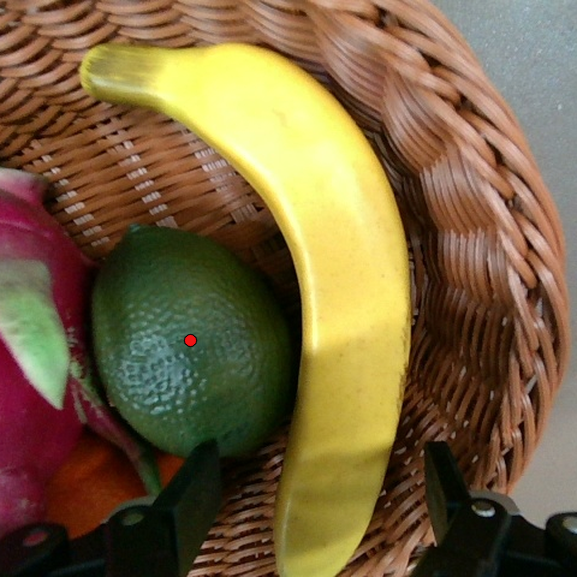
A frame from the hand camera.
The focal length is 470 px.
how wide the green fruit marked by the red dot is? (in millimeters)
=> 60
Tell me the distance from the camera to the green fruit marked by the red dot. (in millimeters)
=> 136
